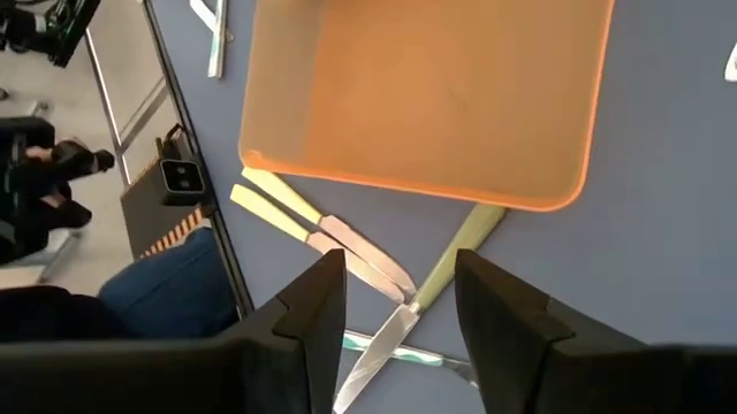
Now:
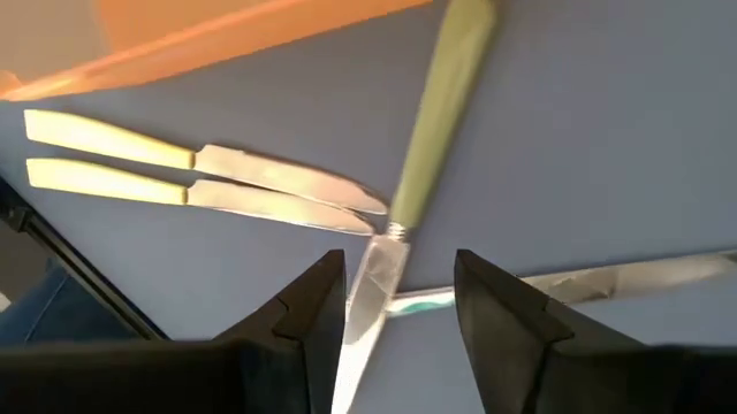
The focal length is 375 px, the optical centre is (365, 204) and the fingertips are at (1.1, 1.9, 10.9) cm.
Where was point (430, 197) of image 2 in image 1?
[440, 295]
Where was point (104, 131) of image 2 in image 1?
[283, 188]
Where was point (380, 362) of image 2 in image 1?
[376, 386]
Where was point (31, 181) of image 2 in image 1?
[231, 195]
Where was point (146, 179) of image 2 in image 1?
[291, 220]
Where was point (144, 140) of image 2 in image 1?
[301, 200]
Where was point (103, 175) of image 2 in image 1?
[270, 208]
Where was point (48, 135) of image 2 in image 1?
[253, 177]
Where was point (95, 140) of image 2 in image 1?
[275, 190]
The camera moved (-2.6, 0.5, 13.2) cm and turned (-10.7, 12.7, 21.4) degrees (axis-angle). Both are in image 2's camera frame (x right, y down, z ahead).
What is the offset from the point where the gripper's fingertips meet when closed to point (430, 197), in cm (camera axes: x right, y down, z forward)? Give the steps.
Match in image 1: (440, 295)
Lens distortion: small
With the camera's turn undone = (440, 295) rotated by (10.7, -12.7, -21.4) degrees = (371, 206)
Disparity in x = 371 - 430 = -59 px
Pixels from centre = 371 - 365 = 6 px
Depth = (focal length * move right - pixels from centre * move ahead) / disparity = (375 * (-2.6) - 6 * 13.2) / (-59) = (-975 - 79.2) / (-59) = -1054.2 / (-59) = 17.9 cm
Right of the camera = (x - centre x) * depth / focal length = (430 - 365) * 17.9 / 375 = 3.1 cm
Down from the camera = (y - centre y) * depth / focal length = (197 - 204) * 17.9 / 375 = -0.3 cm
From the fingertips = (right, down, depth) - fingertips = (3.1, -0.3, 17.9) - (1.1, 1.9, 10.9) = (2.0, -2.2, 7.0) cm
Would closing now pinch that exact spot? no
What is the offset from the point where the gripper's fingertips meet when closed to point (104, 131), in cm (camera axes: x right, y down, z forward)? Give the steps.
Match in image 1: (283, 188)
Lens distortion: small
With the camera's turn undone = (283, 188) rotated by (10.7, -12.7, -21.4) degrees = (175, 165)
Disparity in x = 175 - 104 = 71 px
Pixels from centre = 175 - 365 = -190 px
Depth = (focal length * move right - pixels from centre * move ahead) / disparity = (375 * (-2.6) - (-190) * 13.2) / 71 = (-975 - (-2508)) / 71 = 1533 / 71 = 21.6 cm
Right of the camera: about -15.2 cm
Down from the camera: about -4.3 cm
From the fingertips = (right, down, depth) - fingertips = (-15.2, -4.3, 21.6) - (1.1, 1.9, 10.9) = (-16.3, -6.2, 10.7) cm
Would closing now pinch that exact spot? no
